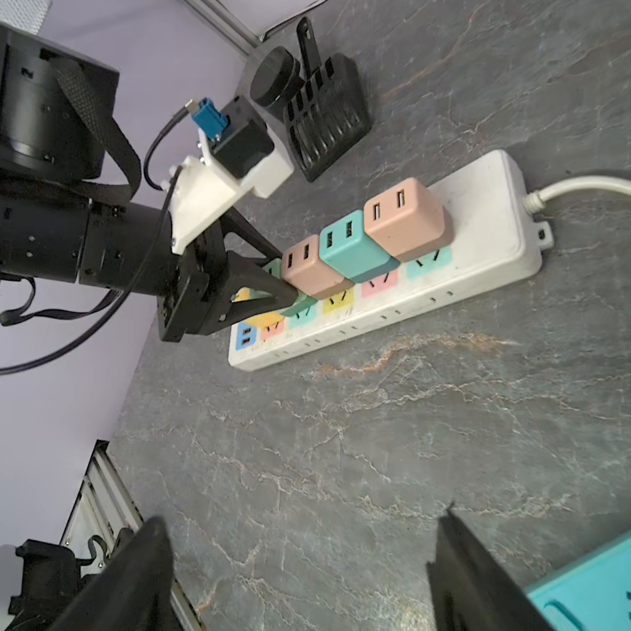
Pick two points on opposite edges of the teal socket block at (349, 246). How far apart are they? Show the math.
Actual span: about 4.7 cm
Endpoints: (332, 223), (372, 277)
Span in pixels = sqrt((372 - 332)^2 + (277 - 223)^2) = 67 px
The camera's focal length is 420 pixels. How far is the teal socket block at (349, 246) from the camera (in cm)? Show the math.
Distance from the camera = focal length * actual span / span in pixels = 420 * 4.7 / 67 = 29.5 cm
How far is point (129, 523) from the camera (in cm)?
56.6
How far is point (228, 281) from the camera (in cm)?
27.6
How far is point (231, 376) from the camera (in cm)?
47.7
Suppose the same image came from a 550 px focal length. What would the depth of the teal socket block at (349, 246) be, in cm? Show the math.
Distance from the camera = focal length * actual span / span in pixels = 550 * 4.7 / 67 = 38.6 cm
